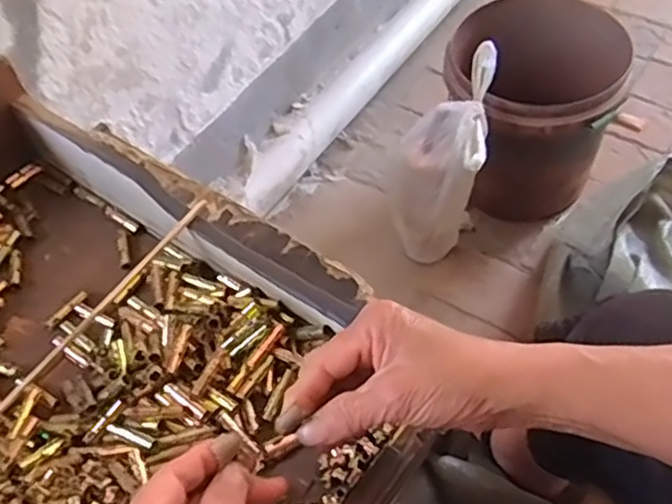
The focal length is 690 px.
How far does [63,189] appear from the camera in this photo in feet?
2.152

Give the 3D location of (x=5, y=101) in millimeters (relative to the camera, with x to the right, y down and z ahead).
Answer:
(-290, -133, 627)

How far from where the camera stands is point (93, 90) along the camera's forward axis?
83.0 cm

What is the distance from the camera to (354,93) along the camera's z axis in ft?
4.019

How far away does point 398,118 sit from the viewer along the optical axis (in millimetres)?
1267

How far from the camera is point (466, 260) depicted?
1.054 meters

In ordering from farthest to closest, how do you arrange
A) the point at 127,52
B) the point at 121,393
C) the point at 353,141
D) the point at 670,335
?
the point at 353,141 → the point at 127,52 → the point at 121,393 → the point at 670,335

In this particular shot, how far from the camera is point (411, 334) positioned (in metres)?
0.372

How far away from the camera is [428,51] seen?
1.354 m

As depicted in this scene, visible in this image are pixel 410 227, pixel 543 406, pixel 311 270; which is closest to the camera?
pixel 543 406

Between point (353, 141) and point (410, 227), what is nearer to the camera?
point (410, 227)

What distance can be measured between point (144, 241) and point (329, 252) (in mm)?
484

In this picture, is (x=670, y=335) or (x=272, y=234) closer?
(x=670, y=335)

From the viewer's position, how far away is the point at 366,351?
0.380 metres

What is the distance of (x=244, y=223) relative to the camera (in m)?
0.633

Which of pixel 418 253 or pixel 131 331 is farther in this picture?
pixel 418 253

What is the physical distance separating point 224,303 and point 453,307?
542 mm

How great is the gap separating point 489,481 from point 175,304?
0.318 metres

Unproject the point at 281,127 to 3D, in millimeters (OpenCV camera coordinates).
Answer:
(-90, -208, 1154)

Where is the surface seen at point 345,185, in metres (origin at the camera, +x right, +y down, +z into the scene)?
(0.017, -0.112, 1.168)

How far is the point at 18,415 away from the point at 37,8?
43.8 centimetres

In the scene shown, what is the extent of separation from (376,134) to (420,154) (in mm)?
352

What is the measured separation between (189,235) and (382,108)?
781 millimetres
